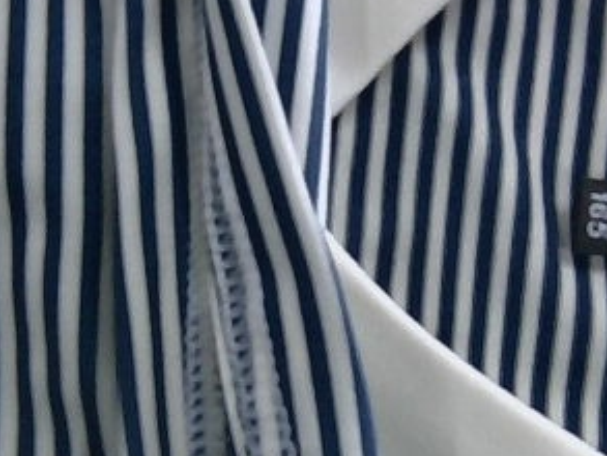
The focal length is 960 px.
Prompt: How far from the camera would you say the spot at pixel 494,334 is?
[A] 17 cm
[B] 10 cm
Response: A

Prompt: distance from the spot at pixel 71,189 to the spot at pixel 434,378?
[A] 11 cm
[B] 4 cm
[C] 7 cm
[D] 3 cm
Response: C

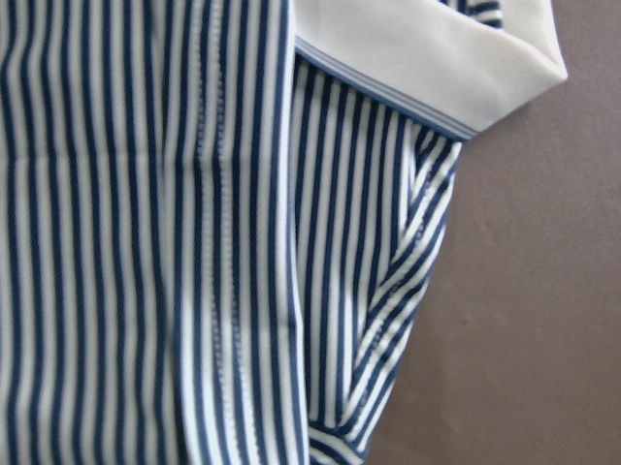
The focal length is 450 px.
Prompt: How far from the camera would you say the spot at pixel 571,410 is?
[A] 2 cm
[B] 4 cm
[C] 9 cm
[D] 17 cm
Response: D

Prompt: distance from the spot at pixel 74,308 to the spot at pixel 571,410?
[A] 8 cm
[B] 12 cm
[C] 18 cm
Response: C

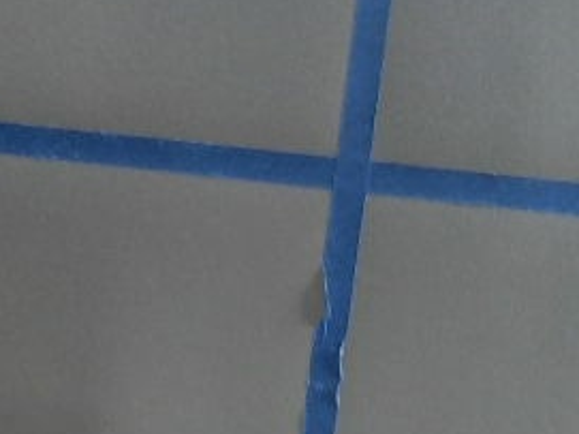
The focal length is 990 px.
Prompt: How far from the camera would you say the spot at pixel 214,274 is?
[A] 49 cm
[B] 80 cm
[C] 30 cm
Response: C

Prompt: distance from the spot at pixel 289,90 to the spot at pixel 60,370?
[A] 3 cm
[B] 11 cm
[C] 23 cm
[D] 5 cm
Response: B

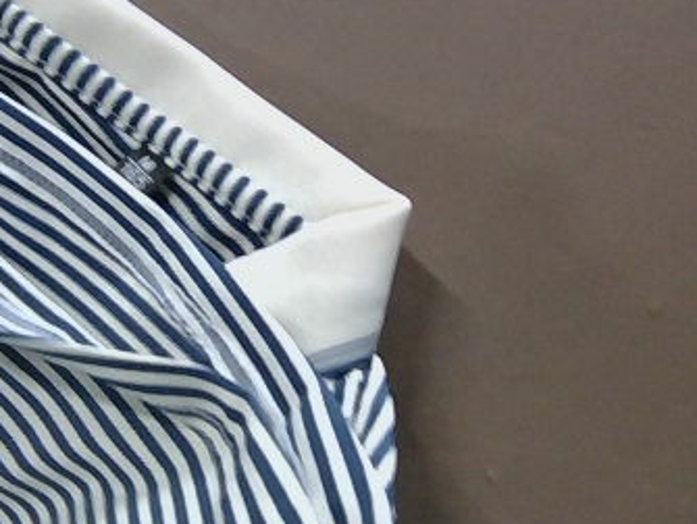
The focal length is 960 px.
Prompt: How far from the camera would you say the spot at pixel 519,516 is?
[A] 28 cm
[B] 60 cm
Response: A

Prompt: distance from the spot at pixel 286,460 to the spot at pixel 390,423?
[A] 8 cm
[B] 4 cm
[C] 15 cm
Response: B

